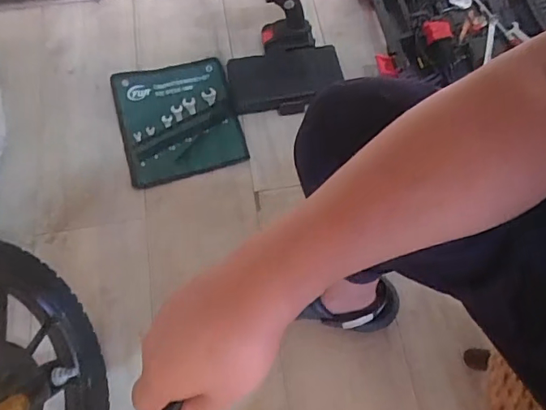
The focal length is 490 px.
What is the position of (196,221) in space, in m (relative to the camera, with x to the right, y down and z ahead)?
(-0.138, 0.030, 0.891)

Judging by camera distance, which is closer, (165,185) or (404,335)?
(404,335)

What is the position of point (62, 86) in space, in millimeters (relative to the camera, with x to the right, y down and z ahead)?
(-405, -228, 958)

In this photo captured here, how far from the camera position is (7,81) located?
3.040 feet

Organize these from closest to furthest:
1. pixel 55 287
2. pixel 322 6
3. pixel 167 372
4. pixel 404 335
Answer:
pixel 167 372 < pixel 55 287 < pixel 404 335 < pixel 322 6

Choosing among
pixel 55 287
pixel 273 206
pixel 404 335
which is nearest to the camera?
pixel 55 287

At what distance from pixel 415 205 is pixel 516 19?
36.39 inches

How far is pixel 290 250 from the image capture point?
0.286m

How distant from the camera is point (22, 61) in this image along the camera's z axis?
95.9cm

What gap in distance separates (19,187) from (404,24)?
0.802 meters

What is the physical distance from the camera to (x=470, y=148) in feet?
0.965

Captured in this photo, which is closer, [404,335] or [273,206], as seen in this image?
[404,335]

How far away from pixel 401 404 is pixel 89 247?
0.581m

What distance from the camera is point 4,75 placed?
0.927 metres

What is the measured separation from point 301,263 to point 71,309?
0.543 meters

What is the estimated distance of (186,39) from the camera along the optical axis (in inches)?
41.14

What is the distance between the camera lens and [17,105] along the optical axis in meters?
0.934

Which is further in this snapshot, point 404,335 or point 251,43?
point 251,43

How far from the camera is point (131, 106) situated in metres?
0.943

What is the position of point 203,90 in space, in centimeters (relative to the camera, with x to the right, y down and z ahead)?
(-13.7, -22.5, 97.2)

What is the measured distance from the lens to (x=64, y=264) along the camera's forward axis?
83.6cm

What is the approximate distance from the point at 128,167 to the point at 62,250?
0.189m
